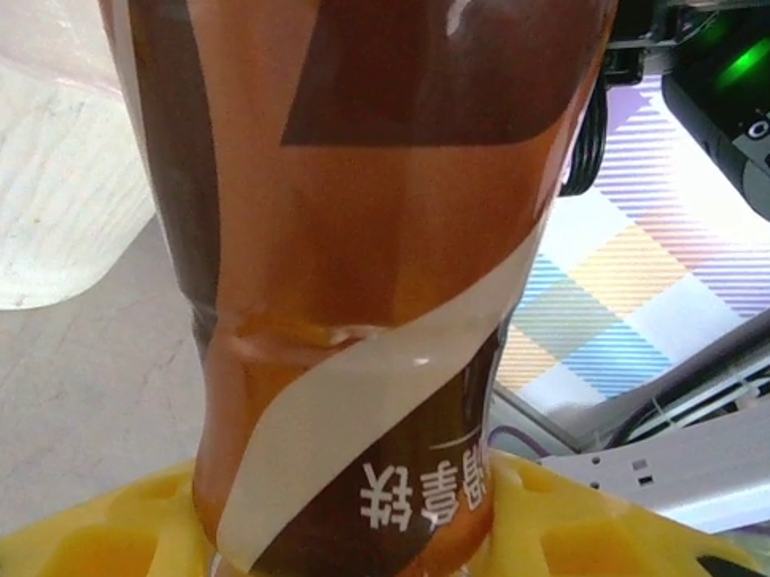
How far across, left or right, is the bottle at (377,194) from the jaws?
Maybe 0.3cm to the right.

